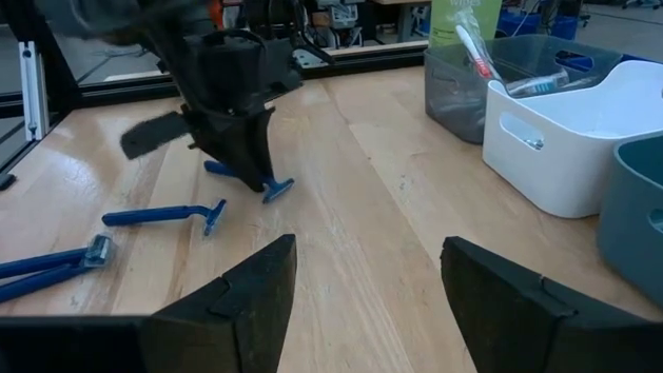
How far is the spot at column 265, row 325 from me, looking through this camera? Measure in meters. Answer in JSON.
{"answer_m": 0.074}

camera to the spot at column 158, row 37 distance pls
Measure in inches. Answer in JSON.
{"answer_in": 9.7}

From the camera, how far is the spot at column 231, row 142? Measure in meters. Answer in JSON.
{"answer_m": 0.289}

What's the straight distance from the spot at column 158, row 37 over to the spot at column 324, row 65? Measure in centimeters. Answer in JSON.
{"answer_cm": 41.0}

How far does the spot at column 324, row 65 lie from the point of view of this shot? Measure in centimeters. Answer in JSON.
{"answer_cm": 62.5}

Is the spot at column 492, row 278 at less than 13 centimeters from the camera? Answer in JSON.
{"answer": true}

